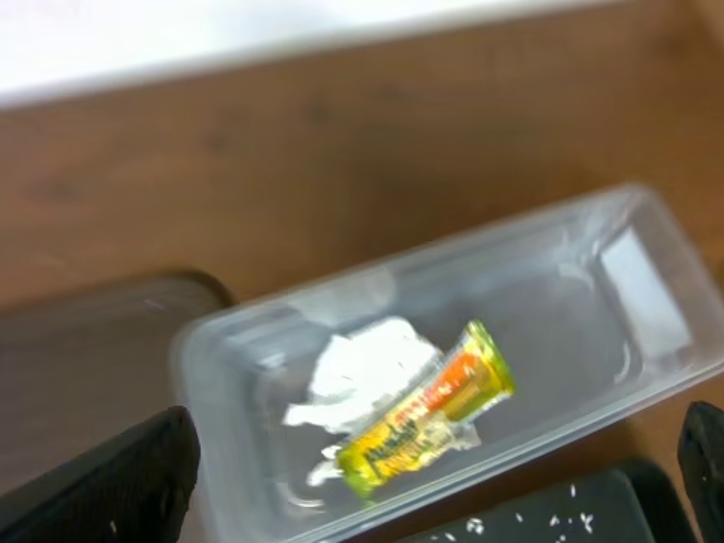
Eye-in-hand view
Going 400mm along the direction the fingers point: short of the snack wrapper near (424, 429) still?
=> no
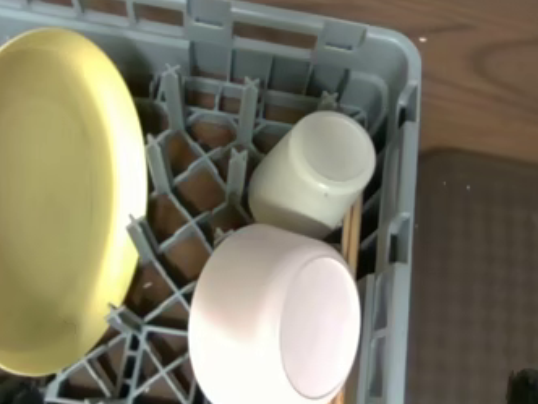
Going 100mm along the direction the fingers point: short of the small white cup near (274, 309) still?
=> yes
